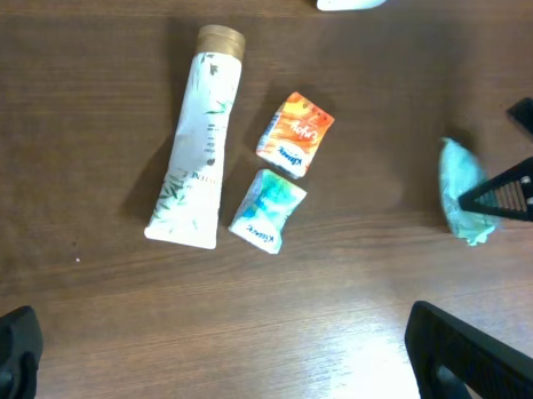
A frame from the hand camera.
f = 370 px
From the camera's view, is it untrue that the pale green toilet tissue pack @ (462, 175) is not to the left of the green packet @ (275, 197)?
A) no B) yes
A)
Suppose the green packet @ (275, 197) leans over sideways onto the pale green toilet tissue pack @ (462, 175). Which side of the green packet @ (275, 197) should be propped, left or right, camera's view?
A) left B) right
B)
